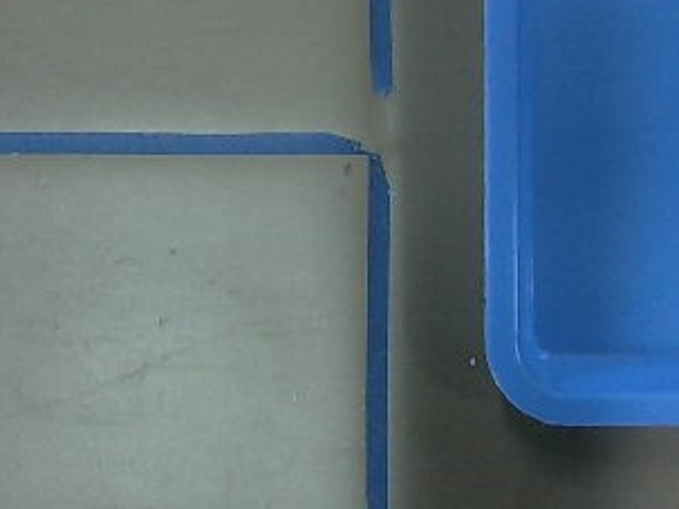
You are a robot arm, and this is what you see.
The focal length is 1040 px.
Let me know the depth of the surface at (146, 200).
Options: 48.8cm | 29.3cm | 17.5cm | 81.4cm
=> 48.8cm
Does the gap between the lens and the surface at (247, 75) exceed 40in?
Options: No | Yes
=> No
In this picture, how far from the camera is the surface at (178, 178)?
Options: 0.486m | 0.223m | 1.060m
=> 0.486m
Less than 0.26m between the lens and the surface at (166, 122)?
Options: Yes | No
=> No
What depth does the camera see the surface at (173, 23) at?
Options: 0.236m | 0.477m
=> 0.477m
